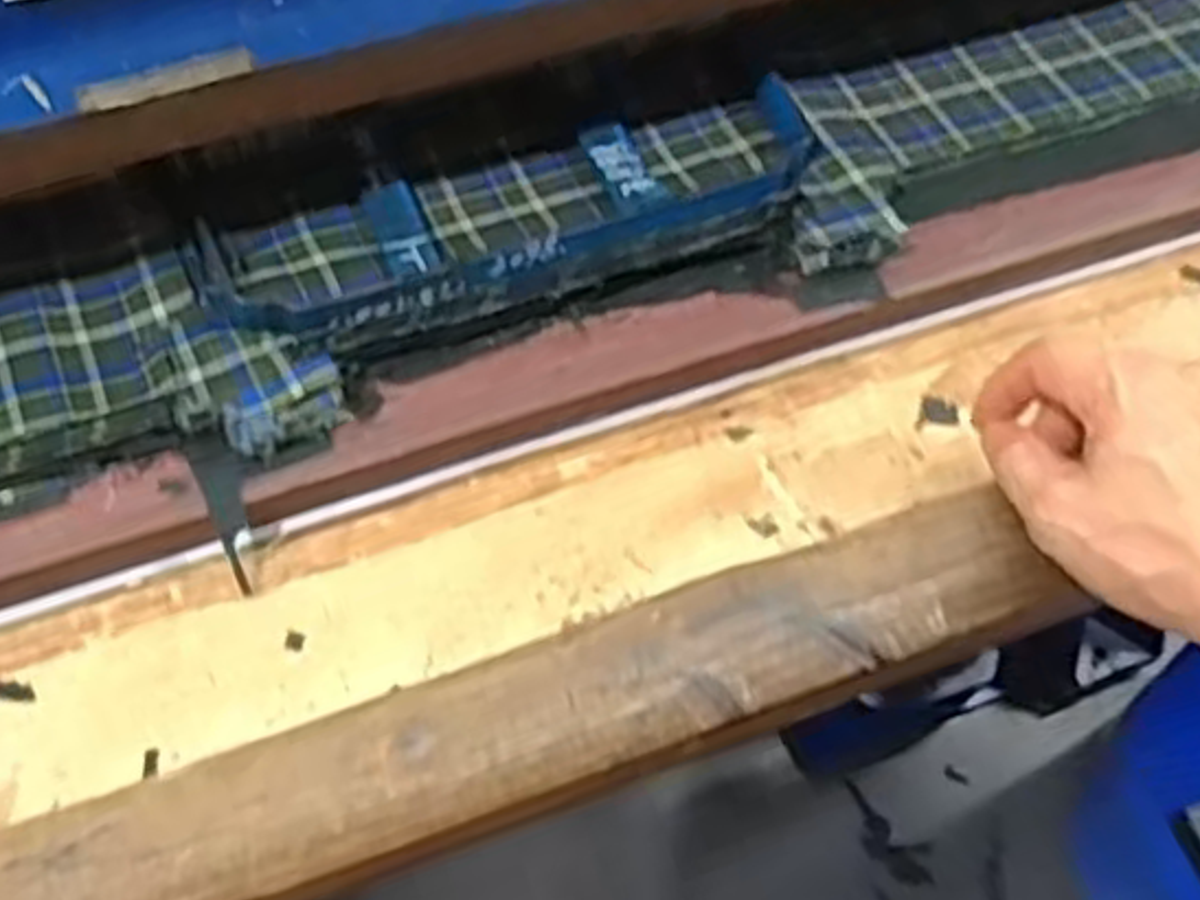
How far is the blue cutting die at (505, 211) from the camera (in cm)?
53.5
